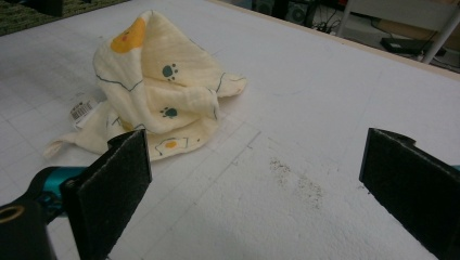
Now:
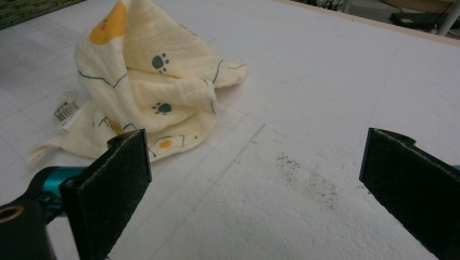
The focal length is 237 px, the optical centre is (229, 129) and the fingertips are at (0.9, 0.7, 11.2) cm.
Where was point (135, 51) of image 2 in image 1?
[148, 60]
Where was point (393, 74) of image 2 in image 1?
[376, 93]
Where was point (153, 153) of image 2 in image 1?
[159, 152]
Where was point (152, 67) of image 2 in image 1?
[162, 75]
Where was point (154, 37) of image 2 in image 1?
[166, 49]
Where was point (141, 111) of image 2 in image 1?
[152, 113]
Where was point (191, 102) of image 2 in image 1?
[196, 109]
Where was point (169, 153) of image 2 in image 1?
[174, 153]
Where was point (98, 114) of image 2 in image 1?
[111, 114]
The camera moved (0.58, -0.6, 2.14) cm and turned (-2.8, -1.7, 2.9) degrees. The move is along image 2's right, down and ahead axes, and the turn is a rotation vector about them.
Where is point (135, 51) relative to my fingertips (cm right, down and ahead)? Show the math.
In image 1: (148, 60)
Lens distortion: small
Corrected for the turn = (148, 60) rotated by (2.8, 1.7, -2.9) degrees = (151, 52)
Shift in x = 151 - 135 = 16 px
Pixels from centre = 151 - 229 = -78 px
Depth = (focal length · move right - pixels from centre · move ahead) / shift = (237 · 0.58 - (-78) · 2.14) / 16 = (137.46 - (-166.92)) / 16 = 304.38 / 16 = 19.0 cm
Right of the camera ≈ -7.7 cm
Down from the camera ≈ -6.3 cm
From the fingertips = (right, down, depth) - fingertips = (-7.7, -6.3, 19.0) - (0.9, 0.7, 11.2) = (-8.6, -7.0, 7.8) cm
If I closed now, would that point be between the fingertips? no
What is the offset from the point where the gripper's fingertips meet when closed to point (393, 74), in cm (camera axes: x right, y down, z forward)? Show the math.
In image 1: (376, 93)
Lens distortion: small
Corrected for the turn = (376, 93) rotated by (2.8, 1.7, -2.9) degrees = (385, 72)
Shift in x = 385 - 393 = -8 px, too small to triangulate
Depth ≈ 25.7 cm
Right of the camera ≈ 18.0 cm
Down from the camera ≈ -6.1 cm
From the fingertips = (right, down, depth) - fingertips = (18.0, -6.1, 25.7) - (0.9, 0.7, 11.2) = (17.1, -6.8, 14.5) cm
If I closed now, would that point be between the fingertips? no
